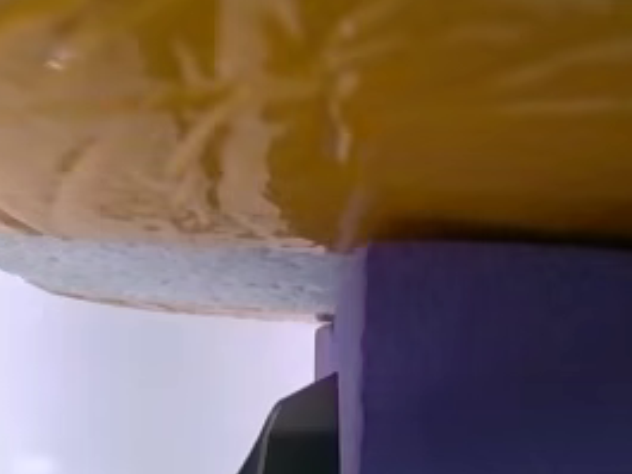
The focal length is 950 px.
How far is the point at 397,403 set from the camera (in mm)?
55

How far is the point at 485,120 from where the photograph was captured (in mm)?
47

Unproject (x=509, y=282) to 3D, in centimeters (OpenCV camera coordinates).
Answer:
(1.1, 0.3, 5.5)

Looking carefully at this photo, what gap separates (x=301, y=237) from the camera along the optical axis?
61mm

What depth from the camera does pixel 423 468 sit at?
0.181 ft

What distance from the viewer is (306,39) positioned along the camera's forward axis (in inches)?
1.64

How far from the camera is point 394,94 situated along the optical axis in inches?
1.78

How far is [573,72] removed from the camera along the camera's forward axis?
42 mm

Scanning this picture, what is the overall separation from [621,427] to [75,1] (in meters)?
0.038

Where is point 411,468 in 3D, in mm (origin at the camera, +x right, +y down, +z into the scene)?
(6, 14, 55)

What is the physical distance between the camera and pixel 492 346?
5.4 cm

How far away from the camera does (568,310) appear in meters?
0.054

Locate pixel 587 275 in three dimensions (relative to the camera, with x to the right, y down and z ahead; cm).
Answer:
(1.6, 0.2, 5.4)
